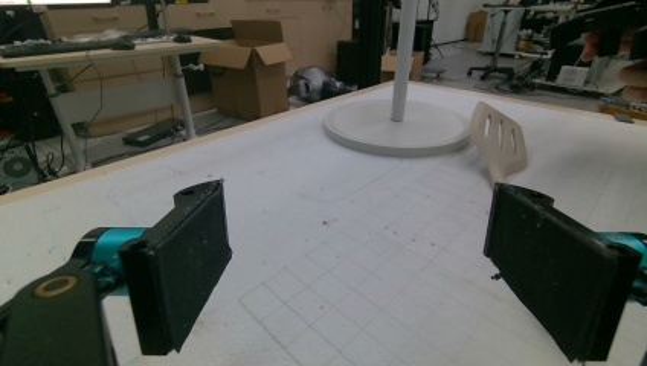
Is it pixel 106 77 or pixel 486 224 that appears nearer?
pixel 486 224

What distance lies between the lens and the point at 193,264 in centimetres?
7.8

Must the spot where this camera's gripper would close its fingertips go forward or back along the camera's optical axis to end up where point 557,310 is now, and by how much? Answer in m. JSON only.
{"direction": "back", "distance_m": 0.042}

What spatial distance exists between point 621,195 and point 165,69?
2.317 m

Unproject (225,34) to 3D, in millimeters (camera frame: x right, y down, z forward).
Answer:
(-752, -1134, 2514)

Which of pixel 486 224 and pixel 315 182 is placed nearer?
pixel 486 224

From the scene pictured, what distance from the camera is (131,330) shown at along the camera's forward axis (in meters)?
0.196

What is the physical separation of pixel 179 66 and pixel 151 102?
0.248m

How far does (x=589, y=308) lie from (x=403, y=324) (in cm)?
14.7

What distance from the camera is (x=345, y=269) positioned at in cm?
23.8

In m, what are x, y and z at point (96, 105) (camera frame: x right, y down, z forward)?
(-1.081, -0.367, 1.566)

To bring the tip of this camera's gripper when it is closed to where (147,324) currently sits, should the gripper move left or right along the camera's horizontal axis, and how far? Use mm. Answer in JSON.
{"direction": "left", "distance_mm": 45}

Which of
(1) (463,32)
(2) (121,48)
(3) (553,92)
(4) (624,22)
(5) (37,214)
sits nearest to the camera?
(5) (37,214)

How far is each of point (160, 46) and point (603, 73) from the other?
3502 mm

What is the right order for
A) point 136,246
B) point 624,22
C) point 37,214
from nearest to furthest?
1. point 136,246
2. point 37,214
3. point 624,22

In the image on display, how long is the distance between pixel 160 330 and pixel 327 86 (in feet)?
8.631

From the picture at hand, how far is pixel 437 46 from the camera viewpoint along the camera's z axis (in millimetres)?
4331

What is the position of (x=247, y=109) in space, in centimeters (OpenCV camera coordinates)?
(-54.2, -53.0, 237.2)

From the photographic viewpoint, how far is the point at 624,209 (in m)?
0.296

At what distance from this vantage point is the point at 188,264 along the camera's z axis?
7.6 centimetres

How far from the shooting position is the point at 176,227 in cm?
7.2

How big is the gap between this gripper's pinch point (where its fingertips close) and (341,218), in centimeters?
18.0

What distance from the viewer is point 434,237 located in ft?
0.877

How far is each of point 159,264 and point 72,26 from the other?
2.457 meters

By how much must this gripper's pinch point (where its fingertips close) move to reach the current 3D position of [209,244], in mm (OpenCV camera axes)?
(-40, 9, -26)

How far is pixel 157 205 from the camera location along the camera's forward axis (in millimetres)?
314
